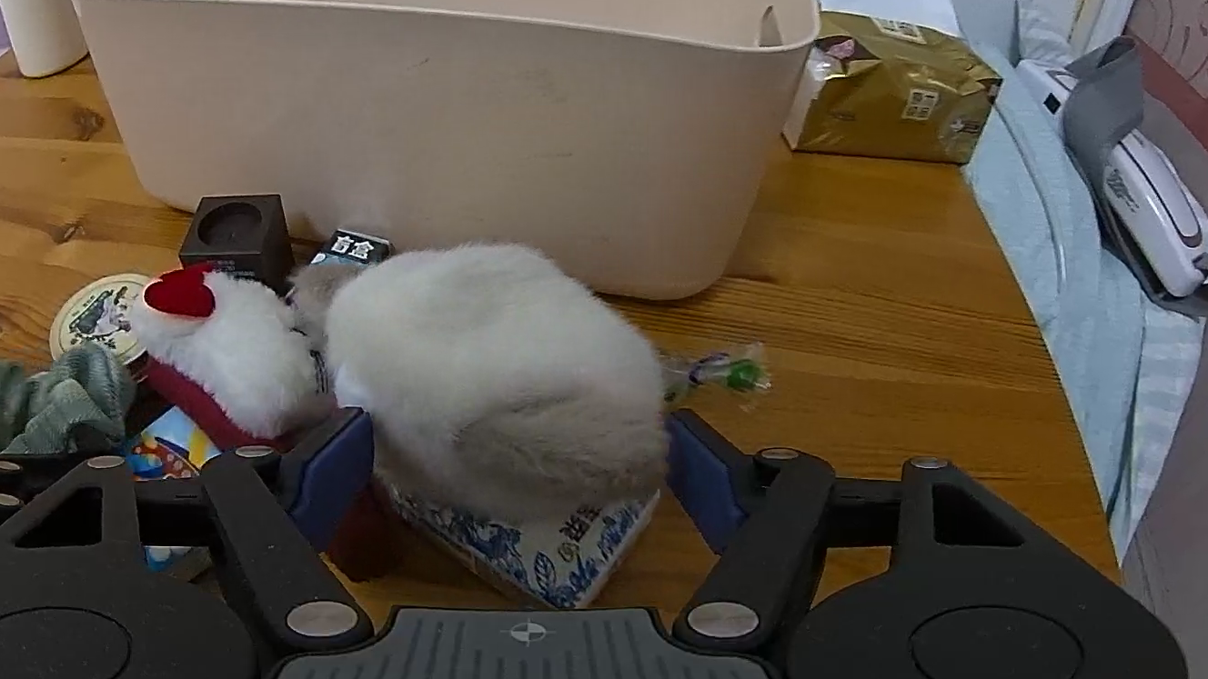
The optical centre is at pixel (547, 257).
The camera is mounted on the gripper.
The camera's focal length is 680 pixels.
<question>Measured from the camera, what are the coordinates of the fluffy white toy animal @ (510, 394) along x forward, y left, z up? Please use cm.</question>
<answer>(13.3, 0.3, -2.6)</answer>
